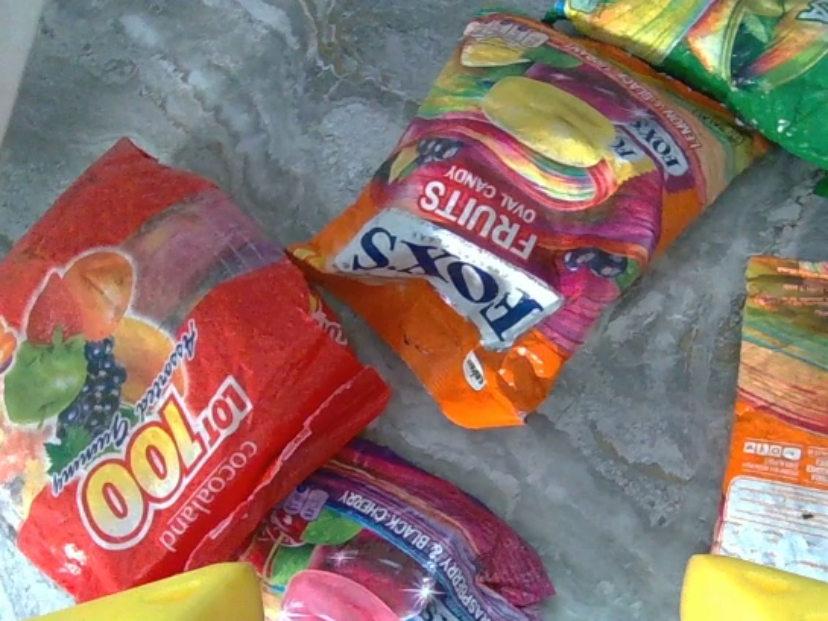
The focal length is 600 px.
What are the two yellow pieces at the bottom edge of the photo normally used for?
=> They look like the gripper's fingers, which are used for grasping and picking things up.
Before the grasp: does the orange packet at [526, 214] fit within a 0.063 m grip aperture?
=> Nope
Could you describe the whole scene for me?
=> Several colourful sweet packets are scattered on a grey surface, seen from above. A red Cocoaland Lot 100 gummy packet lies on the left, an orange and purple Fox's fruit candy packet is near the middle, and a purple packet is partly tucked under the red one. Parts of a green and yellow packet and another orange packet show at the right, and two yellow gripper fingers poke in at the bottom.
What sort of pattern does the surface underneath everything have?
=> It has a marbled pattern of swirling grey streaks and lighter veins.
